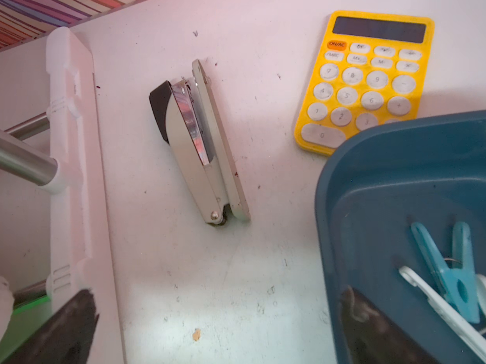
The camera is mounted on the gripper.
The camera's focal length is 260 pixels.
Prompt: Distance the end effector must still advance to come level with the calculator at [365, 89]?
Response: 0.164 m

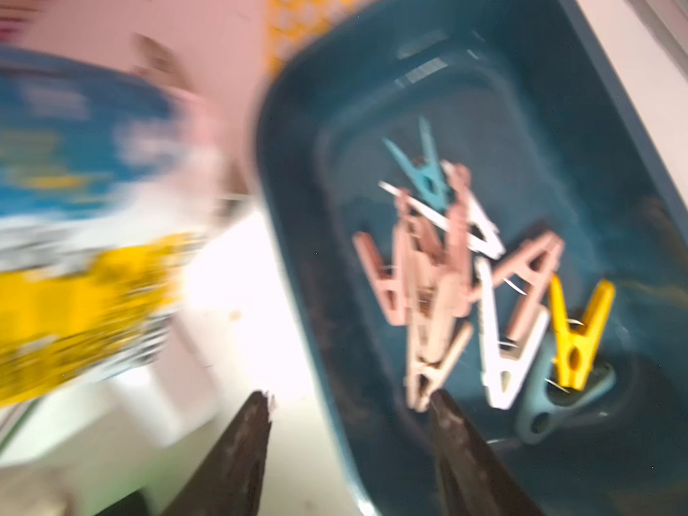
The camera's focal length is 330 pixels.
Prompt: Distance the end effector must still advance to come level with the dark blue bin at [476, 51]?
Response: 0.164 m

